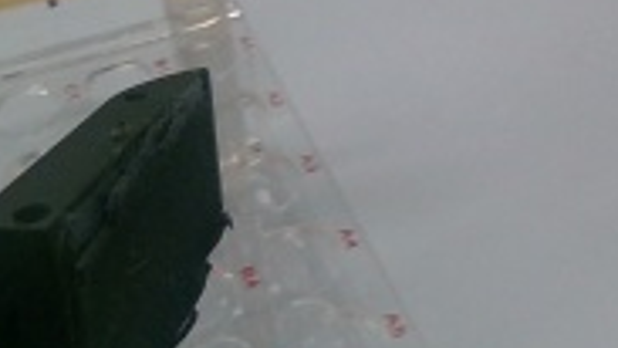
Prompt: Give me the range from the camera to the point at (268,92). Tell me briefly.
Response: Maybe 20.6 centimetres.

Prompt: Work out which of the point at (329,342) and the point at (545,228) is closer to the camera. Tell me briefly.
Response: The point at (329,342), by the look of it.

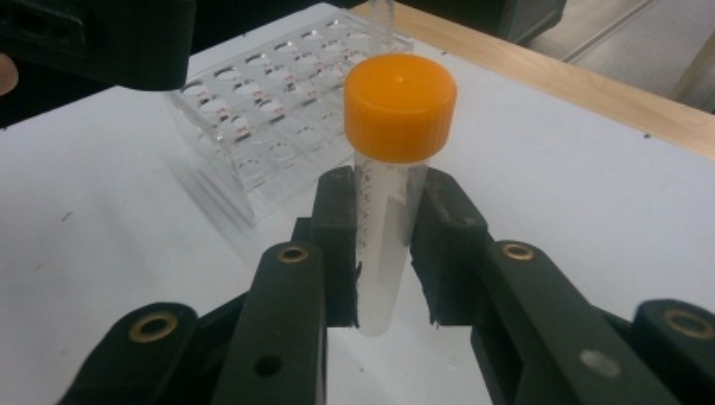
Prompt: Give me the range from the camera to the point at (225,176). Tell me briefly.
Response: Maybe 23.5 centimetres.

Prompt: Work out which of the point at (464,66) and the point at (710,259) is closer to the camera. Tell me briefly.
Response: The point at (710,259), by the look of it.

